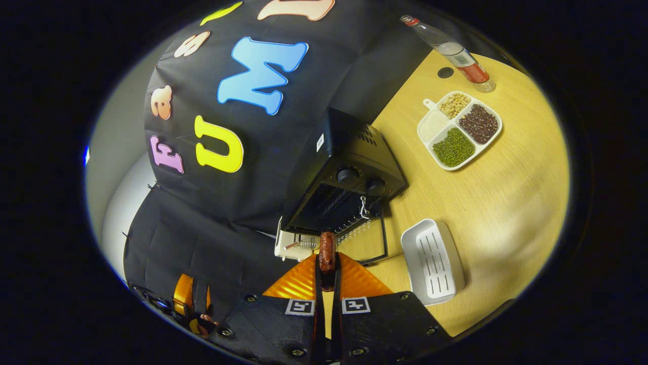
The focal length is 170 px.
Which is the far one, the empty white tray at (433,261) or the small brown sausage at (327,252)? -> empty white tray
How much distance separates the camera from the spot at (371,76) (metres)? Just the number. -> 0.367
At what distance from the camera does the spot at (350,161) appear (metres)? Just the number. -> 0.248
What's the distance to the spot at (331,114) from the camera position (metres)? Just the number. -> 0.339
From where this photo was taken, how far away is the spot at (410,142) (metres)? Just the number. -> 0.322
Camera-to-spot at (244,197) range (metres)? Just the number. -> 0.843
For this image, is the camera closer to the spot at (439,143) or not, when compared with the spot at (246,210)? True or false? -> true
